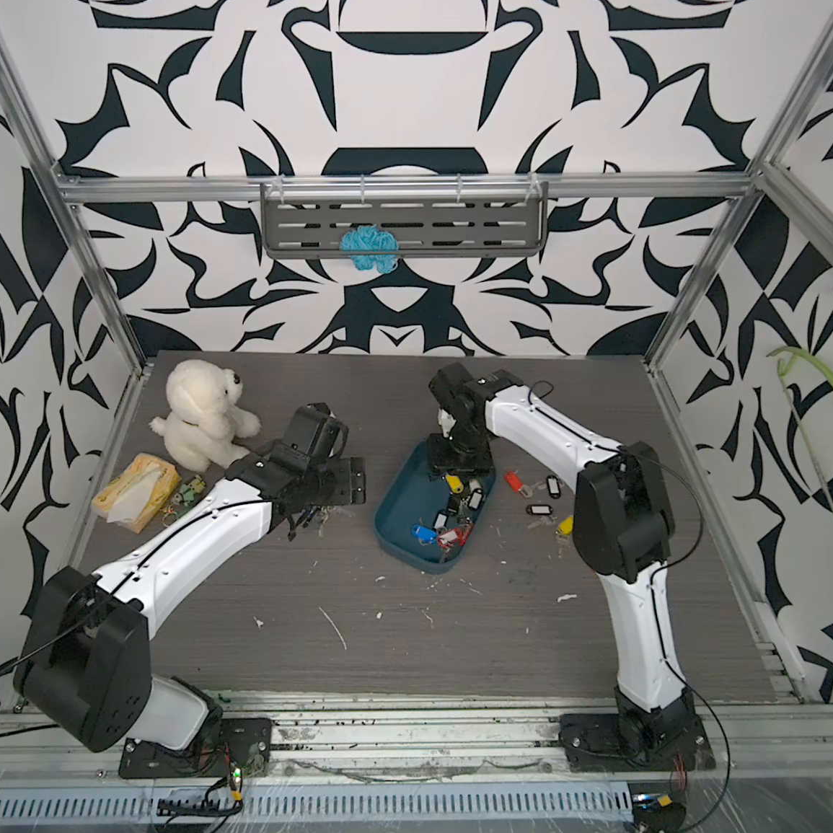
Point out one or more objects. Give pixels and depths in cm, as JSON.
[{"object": "white teddy bear", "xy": [203, 425], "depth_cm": 92.3}]
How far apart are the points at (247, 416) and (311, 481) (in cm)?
41.6
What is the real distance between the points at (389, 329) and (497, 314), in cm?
23.6
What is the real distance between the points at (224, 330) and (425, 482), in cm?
55.5
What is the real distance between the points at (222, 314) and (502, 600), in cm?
79.4
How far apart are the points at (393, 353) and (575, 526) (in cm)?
70.1
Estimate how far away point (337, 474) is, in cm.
76.9
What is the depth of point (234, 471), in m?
0.597
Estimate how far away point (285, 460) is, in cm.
65.8
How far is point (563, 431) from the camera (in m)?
0.636
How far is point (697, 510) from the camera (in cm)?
100.4
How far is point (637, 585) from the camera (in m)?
0.595
